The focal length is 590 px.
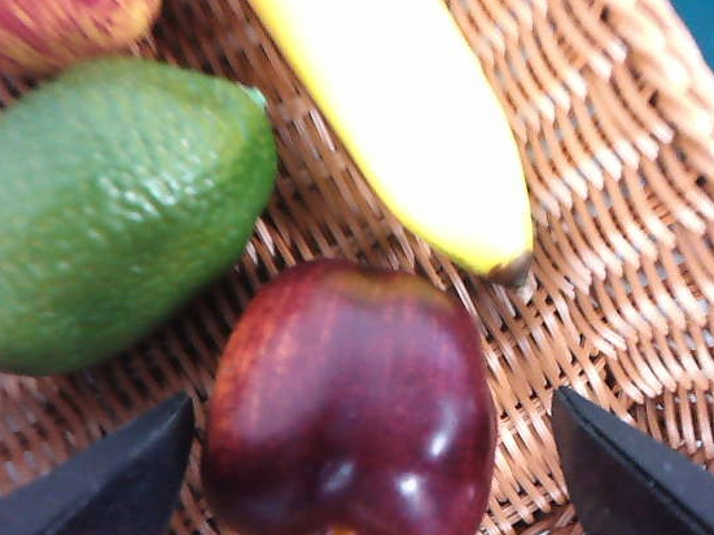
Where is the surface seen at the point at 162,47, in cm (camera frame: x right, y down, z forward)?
(-5.5, -6.3, 17.0)

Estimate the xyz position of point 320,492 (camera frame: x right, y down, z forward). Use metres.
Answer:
(-0.007, 0.041, 0.107)

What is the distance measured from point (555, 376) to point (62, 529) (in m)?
0.131

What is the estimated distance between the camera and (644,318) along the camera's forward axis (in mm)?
151

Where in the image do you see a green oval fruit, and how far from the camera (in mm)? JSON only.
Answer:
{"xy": [93, 213], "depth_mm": 115}

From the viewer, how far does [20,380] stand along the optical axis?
0.148 meters

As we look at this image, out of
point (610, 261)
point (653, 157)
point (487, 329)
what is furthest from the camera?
point (487, 329)

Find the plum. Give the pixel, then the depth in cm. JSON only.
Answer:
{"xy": [353, 413], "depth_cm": 10.8}

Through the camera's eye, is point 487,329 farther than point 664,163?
Yes

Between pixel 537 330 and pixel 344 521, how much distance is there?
8.6 cm

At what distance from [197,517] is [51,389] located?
0.169 feet

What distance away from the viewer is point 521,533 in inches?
6.42

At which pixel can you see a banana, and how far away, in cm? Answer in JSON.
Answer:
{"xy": [391, 109], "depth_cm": 13.2}

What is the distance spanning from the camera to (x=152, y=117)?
119 millimetres

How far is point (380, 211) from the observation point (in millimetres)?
170

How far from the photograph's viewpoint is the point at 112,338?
129 mm

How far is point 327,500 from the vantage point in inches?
4.23

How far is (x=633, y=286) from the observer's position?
0.148 metres

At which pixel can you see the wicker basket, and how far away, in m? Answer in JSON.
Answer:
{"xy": [651, 251], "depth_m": 0.139}

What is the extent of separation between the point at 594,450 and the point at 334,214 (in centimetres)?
9.8

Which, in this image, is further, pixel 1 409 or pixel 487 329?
pixel 487 329
